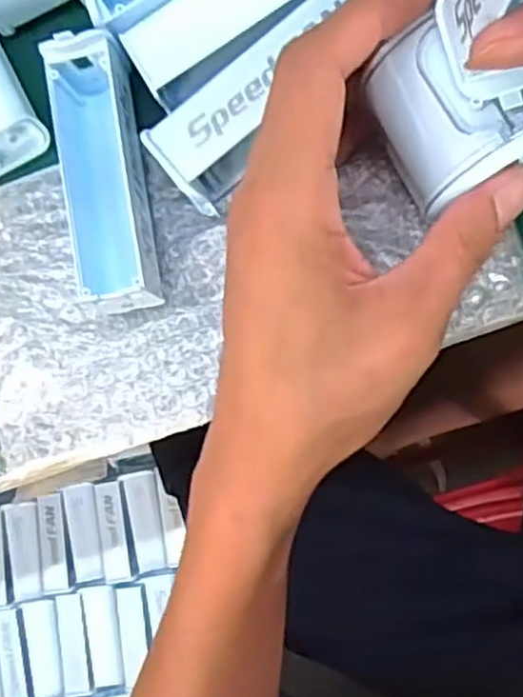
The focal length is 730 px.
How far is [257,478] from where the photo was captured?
23.8 cm

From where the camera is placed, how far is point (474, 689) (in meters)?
0.385

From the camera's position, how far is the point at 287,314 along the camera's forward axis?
0.728ft

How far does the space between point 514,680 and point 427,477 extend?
571 millimetres

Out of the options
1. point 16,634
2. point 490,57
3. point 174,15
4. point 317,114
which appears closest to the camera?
point 490,57

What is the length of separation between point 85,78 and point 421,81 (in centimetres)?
13.7

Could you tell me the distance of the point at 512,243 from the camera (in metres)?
0.279

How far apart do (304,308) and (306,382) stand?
2.3 centimetres

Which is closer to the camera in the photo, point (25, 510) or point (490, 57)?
point (490, 57)

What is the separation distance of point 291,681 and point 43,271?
0.908 ft

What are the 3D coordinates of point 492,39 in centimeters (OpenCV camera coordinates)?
(5.9, -7.8, 18.7)

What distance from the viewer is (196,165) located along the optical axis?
27.4 centimetres

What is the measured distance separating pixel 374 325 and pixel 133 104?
0.475 feet

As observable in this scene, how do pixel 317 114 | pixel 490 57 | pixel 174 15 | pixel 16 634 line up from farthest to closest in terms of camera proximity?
pixel 16 634, pixel 174 15, pixel 317 114, pixel 490 57

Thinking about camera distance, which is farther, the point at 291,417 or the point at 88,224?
the point at 88,224

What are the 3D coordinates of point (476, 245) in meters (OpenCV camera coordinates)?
(0.068, -0.032, 0.230)

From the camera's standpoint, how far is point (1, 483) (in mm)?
305

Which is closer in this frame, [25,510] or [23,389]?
[23,389]

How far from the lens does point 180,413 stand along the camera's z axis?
0.293m

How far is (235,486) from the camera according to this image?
0.801 ft

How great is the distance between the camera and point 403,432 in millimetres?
777

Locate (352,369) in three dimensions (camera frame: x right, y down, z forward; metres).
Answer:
(0.028, 0.007, 0.224)

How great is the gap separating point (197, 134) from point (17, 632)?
2.136 feet
